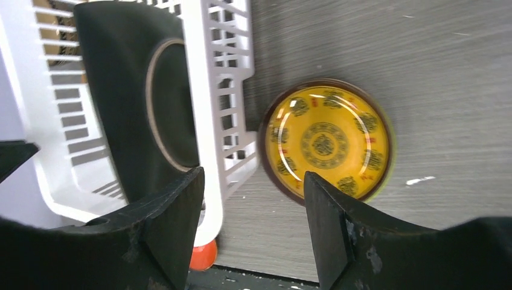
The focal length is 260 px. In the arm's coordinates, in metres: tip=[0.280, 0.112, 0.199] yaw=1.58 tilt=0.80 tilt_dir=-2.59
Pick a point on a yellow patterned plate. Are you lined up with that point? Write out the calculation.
Yellow patterned plate: at (326, 129)
Going straight down, the gripper lands at: (325, 131)
Gap right in the image ≈ 0.001 m
Gap up in the image ≈ 0.003 m
Image right, in the arm's axes = (cos(yaw), sin(yaw)) = (cos(1.58), sin(1.58)) = (-0.009, 1.000)
Image up, in the arm's axes = (-sin(yaw), cos(yaw)) = (-1.000, -0.009)
Move = gap right * image right + gap up * image up = 0.001 * (-0.009, 1.000) + 0.003 * (-1.000, -0.009) = (-0.003, 0.001) m
Target = tip + move = (0.280, 0.112) + (-0.003, 0.001) = (0.277, 0.113) m
Distance to move = sqrt((-0.003)^2 + 0.001^2) = 0.003 m
Lined up (within 0.02 m)? 0.003 < 0.02, so yes
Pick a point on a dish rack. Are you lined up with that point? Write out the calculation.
Dish rack: at (80, 188)
Going straight down, the gripper lands at: (325, 131)
Gap right in the image ≈ -0.344 m
Gap up in the image ≈ -0.102 m
Image right, in the arm's axes = (cos(yaw), sin(yaw)) = (cos(1.58), sin(1.58)) = (-0.009, 1.000)
Image up, in the arm's axes = (-sin(yaw), cos(yaw)) = (-1.000, -0.009)
Move = gap right * image right + gap up * image up = -0.344 * (-0.009, 1.000) + (-0.102) * (-1.000, -0.009) = (0.105, -0.343) m
Target = tip + move = (0.280, 0.112) + (0.105, -0.343) = (0.385, -0.231) m
Distance to move = sqrt(0.105^2 + (-0.343)^2) = 0.359 m
Lined up (within 0.02 m)? 0.359 >= 0.02, so no
